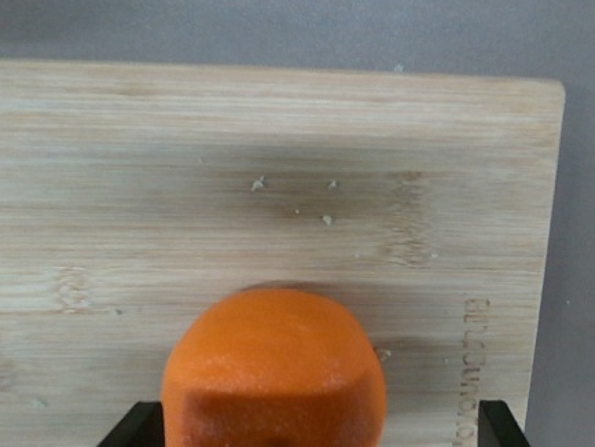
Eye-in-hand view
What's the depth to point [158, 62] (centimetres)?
Approx. 19.6 centimetres.
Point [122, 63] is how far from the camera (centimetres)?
Approx. 18.5 centimetres.
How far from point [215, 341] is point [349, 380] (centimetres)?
Approx. 4.3 centimetres.
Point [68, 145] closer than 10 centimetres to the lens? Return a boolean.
False
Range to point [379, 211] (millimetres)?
Approx. 194 millimetres.
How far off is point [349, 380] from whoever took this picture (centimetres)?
Approx. 16.3 centimetres.
